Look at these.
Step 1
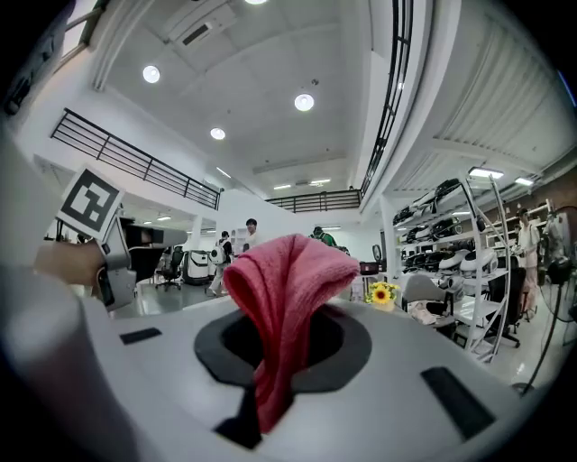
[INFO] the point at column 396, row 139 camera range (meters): 1.49
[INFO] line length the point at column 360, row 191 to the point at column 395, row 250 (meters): 3.46
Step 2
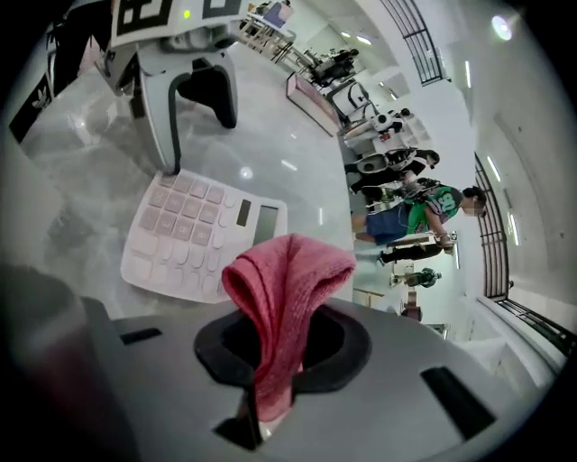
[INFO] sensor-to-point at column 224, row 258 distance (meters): 0.12
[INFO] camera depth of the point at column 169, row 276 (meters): 0.09
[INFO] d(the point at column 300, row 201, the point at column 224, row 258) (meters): 0.17
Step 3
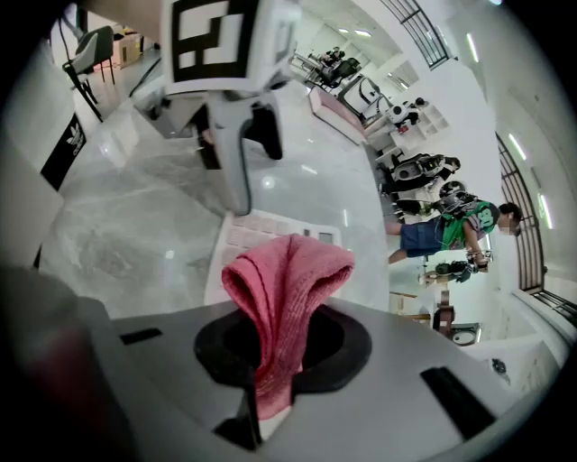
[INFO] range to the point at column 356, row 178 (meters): 0.35
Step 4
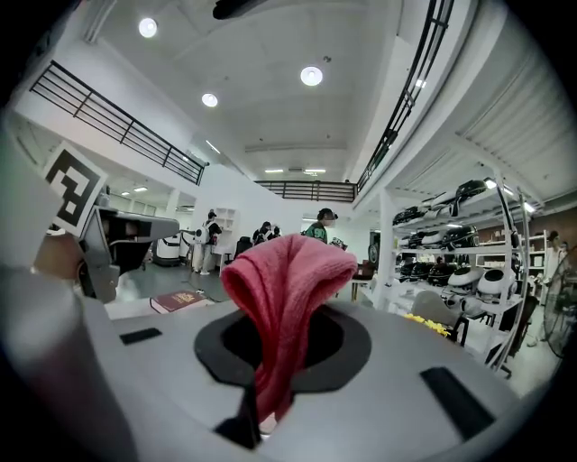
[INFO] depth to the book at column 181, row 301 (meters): 0.45
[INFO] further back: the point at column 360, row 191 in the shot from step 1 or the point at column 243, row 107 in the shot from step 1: point at column 360, row 191 in the shot from step 1
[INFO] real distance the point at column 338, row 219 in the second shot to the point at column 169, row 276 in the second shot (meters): 0.34
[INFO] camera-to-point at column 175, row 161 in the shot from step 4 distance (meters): 3.46
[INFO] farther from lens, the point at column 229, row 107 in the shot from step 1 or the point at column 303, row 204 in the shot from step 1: point at column 303, row 204 in the shot from step 1
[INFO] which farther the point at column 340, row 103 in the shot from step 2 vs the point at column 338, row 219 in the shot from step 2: point at column 340, row 103 in the shot from step 2
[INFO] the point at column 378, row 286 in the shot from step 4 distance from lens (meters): 2.09
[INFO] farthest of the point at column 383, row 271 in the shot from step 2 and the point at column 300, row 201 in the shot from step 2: point at column 383, row 271 in the shot from step 2
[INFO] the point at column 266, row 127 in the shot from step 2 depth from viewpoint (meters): 0.23
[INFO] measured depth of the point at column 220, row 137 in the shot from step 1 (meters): 3.93
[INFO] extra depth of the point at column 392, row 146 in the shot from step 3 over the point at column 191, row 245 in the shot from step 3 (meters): 2.56
